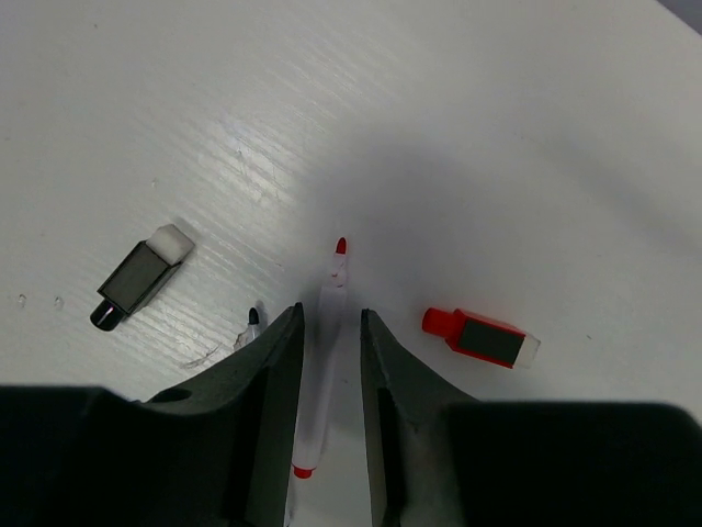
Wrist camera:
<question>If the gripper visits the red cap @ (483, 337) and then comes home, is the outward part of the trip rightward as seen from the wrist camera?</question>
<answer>yes</answer>
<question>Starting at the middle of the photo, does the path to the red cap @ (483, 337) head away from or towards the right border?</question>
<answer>towards</answer>
